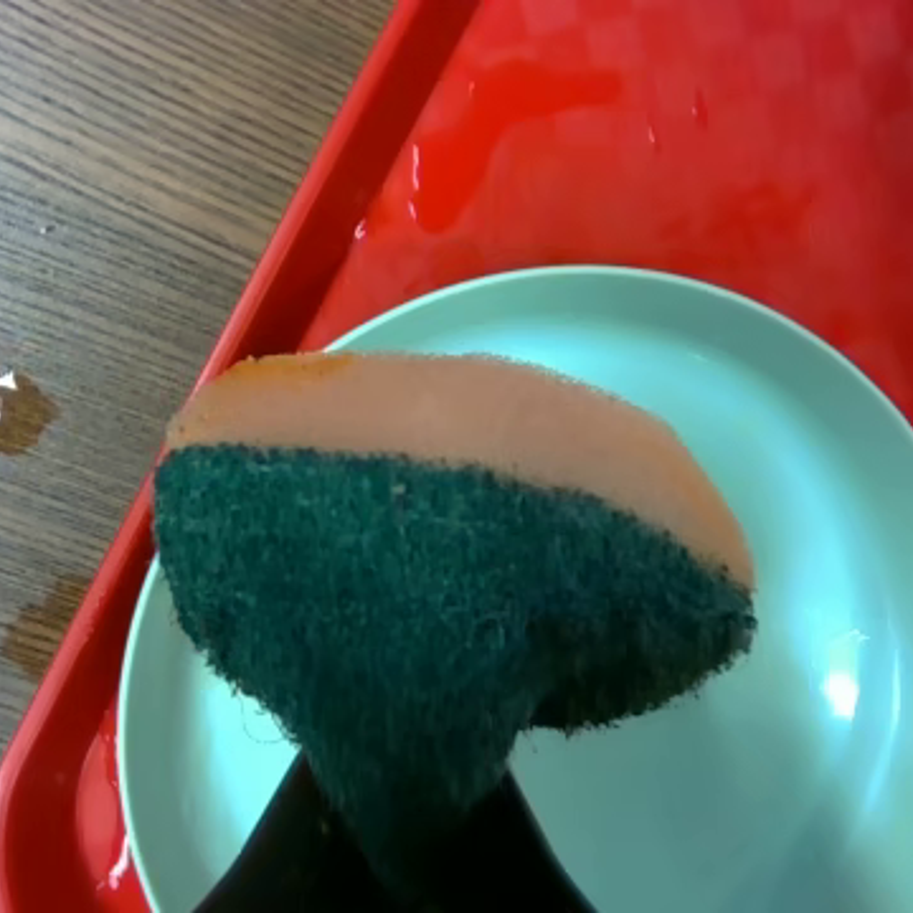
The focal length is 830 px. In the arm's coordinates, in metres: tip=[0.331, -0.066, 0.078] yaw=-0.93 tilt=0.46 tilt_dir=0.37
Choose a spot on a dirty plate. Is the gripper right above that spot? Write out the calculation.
Dirty plate: pixel (784, 797)
Going straight down, the gripper lands at: (397, 750)
Error right in the picture ≈ 0.105 m
Error up in the picture ≈ -0.048 m
Picture right, in the arm's axes = (cos(yaw), sin(yaw)) = (cos(-0.93), sin(-0.93)) = (0.598, -0.802)
Picture up, in the arm's axes = (-sin(yaw), cos(yaw)) = (0.802, 0.598)
Move = error right · picture right + error up · picture up = 0.105 · (0.598, -0.802) + (-0.048) · (0.802, 0.598) = (0.024, -0.113) m
Goal = tip + move = (0.331, -0.066) + (0.024, -0.113) = (0.355, -0.179) m
Distance to move = √(0.024² + (-0.113)²) = 0.116 m
Lined up (within 0.02 m)? 0.116 ≥ 0.02, so no
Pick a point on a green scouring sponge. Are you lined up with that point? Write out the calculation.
Green scouring sponge: pixel (457, 561)
Going straight down, the gripper lands at: (397, 750)
Error right in the picture ≈ 0.002 m
Error up in the picture ≈ 0.026 m
Picture right, in the arm's axes = (cos(yaw), sin(yaw)) = (cos(-0.93), sin(-0.93)) = (0.598, -0.802)
Picture up, in the arm's axes = (-sin(yaw), cos(yaw)) = (0.802, 0.598)
Move = error right · picture right + error up · picture up = 0.002 · (0.598, -0.802) + 0.026 · (0.802, 0.598) = (0.022, 0.014) m
Goal = tip + move = (0.331, -0.066) + (0.022, 0.014) = (0.353, -0.052) m
Distance to move = √(0.022² + 0.014²) = 0.026 m
Lined up (within 0.02 m)? 0.026 ≥ 0.02, so no
